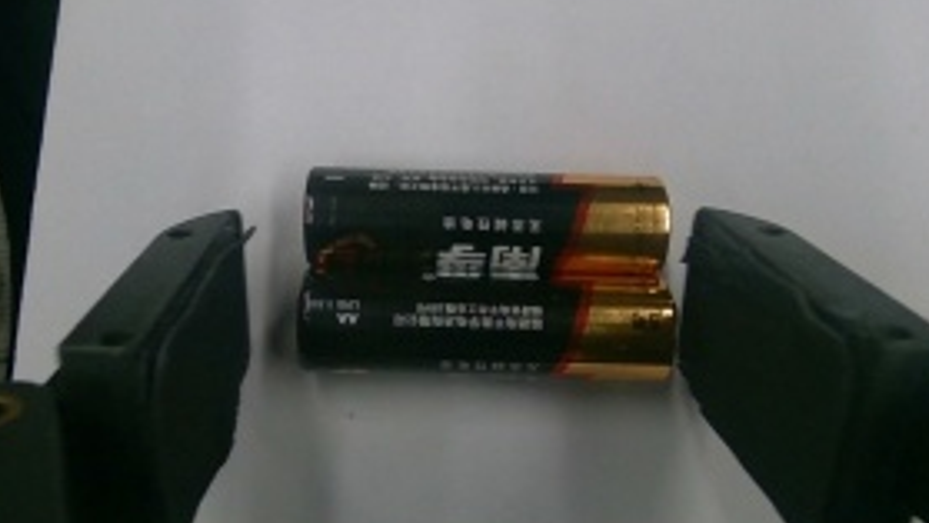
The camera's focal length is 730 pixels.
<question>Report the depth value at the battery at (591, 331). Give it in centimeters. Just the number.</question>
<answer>9.3</answer>
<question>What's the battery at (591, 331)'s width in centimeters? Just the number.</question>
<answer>1.1</answer>
